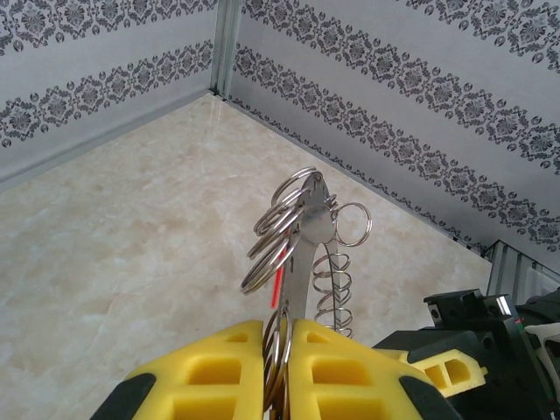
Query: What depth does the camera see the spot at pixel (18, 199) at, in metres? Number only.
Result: 0.506
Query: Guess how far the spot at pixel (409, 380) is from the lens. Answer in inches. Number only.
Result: 2.4
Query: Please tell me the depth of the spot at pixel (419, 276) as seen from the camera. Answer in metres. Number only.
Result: 0.588
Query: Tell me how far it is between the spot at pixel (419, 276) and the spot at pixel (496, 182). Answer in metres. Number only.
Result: 0.242
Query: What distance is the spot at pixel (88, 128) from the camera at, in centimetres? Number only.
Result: 62.9
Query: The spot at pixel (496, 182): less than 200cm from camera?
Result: yes
